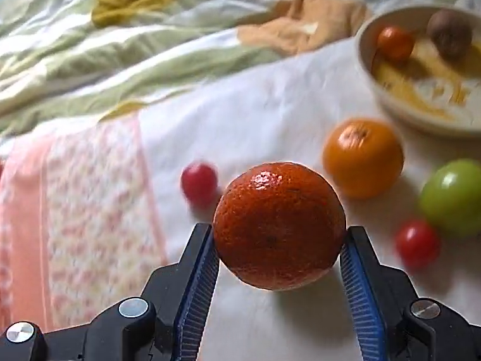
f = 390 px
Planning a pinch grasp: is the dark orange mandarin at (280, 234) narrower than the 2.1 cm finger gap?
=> No.
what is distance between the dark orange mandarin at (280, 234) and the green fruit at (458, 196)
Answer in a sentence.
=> The distance separating the dark orange mandarin at (280, 234) and the green fruit at (458, 196) is roughly 177 mm.
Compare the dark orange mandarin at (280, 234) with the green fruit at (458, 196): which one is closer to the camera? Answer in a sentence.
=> From the camera's viewpoint, the closer of the dark orange mandarin at (280, 234) and the green fruit at (458, 196) is the dark orange mandarin.
